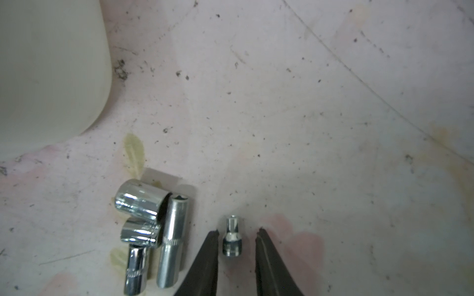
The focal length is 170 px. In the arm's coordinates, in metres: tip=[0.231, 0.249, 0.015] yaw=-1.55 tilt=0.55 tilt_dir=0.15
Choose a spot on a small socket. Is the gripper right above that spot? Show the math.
Small socket: pixel (232, 238)
Where the gripper would land: (235, 239)
Error right in the picture ≈ -0.002 m
Error up in the picture ≈ 0.001 m
Picture right, in the arm's axes = (cos(yaw), sin(yaw)) = (cos(-1.55), sin(-1.55)) = (0.021, -1.000)
Picture up, in the arm's axes = (-sin(yaw), cos(yaw)) = (1.000, 0.021)
Move = error right · picture right + error up · picture up = -0.002 · (0.021, -1.000) + 0.001 · (1.000, 0.021) = (0.001, 0.002) m
New position = tip + move = (0.231, 0.249) + (0.001, 0.002) = (0.232, 0.251) m
Distance to move = √(0.001² + 0.002²) = 0.002 m
Lined up (within 0.02 m)? 0.002 < 0.02, so yes
